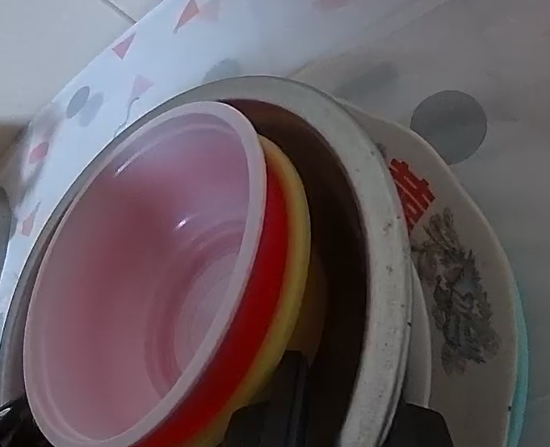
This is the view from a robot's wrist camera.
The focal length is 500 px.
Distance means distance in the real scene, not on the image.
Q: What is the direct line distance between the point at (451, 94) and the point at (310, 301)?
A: 11.0 centimetres
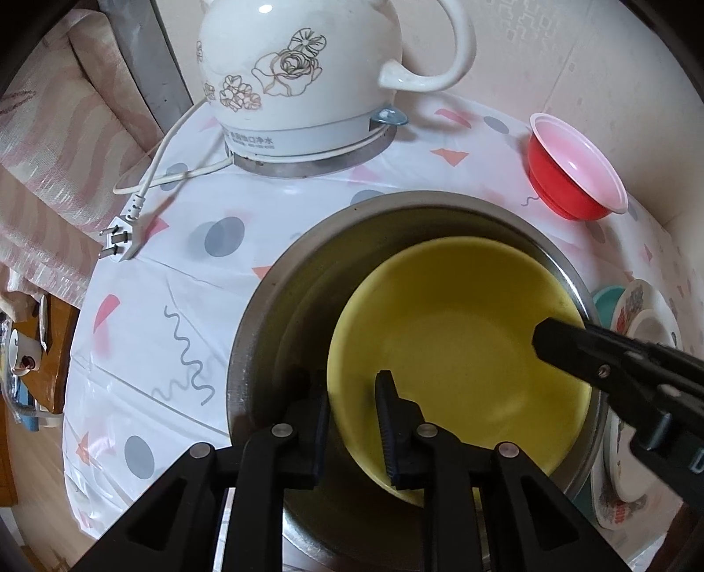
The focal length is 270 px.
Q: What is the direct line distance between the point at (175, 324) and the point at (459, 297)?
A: 16.6 centimetres
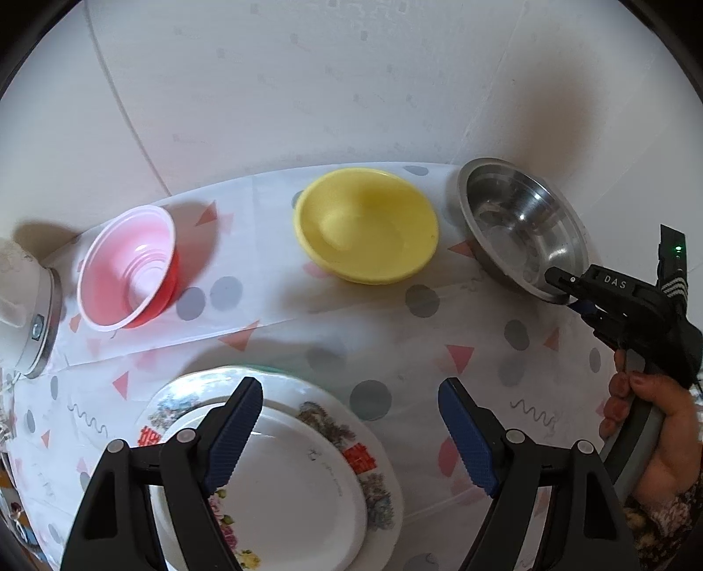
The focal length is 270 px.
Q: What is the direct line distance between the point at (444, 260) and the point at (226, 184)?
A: 24.5 centimetres
